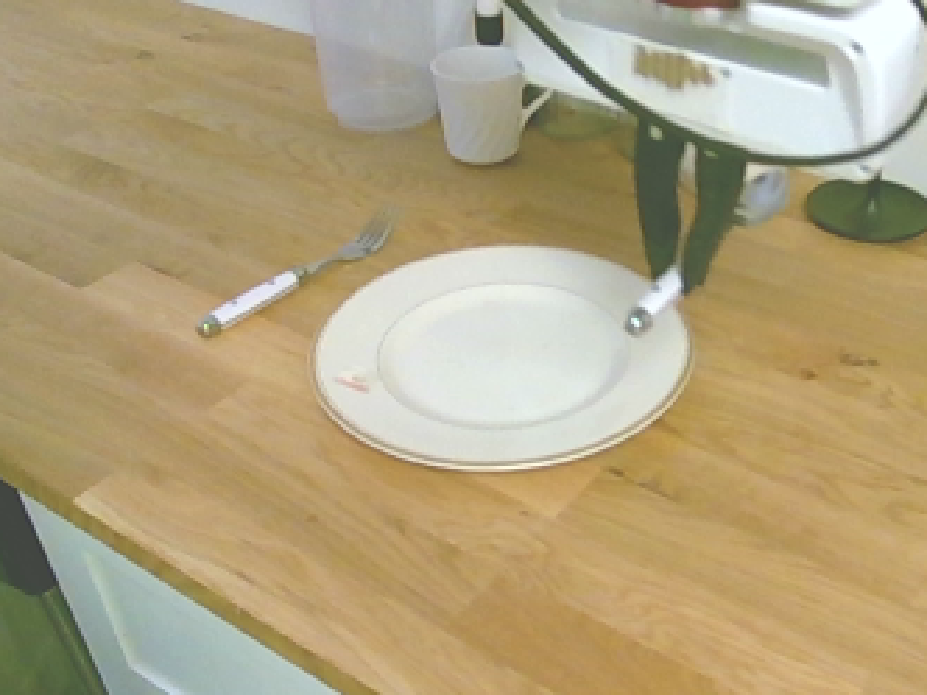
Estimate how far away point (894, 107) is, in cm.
48.1
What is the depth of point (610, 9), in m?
0.520
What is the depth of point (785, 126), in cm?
50.0
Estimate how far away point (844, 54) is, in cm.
46.2
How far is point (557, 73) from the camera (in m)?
0.556
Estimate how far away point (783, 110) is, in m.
0.496
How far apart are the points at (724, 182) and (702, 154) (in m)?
0.018
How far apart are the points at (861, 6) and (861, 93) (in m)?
0.036
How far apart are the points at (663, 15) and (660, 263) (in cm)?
13.7
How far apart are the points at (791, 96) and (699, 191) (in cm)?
8.0
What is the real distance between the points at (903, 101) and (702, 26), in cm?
9.6
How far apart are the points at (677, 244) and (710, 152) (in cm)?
6.8
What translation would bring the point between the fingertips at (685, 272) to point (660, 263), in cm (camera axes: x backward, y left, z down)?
0.8, 1.4, -0.4
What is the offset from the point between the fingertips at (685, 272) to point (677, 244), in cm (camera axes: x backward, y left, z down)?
1.0, 0.5, -1.4
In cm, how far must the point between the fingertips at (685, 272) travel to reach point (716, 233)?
3.5
